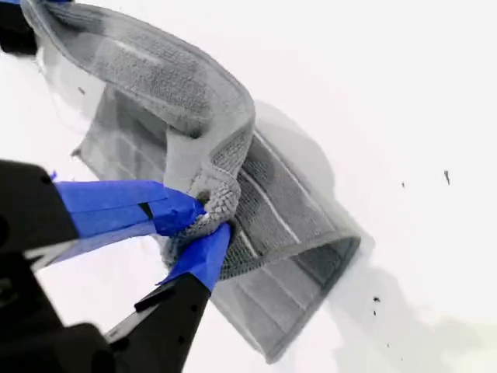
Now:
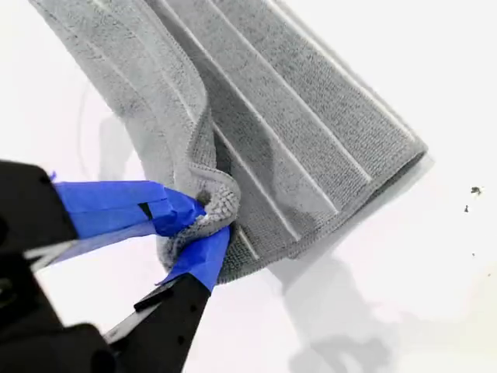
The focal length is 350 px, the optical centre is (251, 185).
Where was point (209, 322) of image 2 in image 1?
out of view
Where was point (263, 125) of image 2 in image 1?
hidden
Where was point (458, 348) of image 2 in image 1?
out of view
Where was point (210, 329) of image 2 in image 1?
out of view
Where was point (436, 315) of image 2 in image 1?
out of view
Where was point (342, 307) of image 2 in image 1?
out of view
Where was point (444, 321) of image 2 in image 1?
out of view
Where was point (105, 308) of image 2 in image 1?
out of view
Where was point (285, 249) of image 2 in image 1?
moved
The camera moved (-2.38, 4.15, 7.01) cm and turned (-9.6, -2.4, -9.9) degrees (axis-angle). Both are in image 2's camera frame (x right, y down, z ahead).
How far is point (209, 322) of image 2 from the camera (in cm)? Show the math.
Same point in image 1: out of view, so can't triangulate
Estimated depth ≈ 24.6 cm
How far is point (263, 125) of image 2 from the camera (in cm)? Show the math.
Same point in image 1: hidden, so can't triangulate
Estimated depth ≈ 17.9 cm
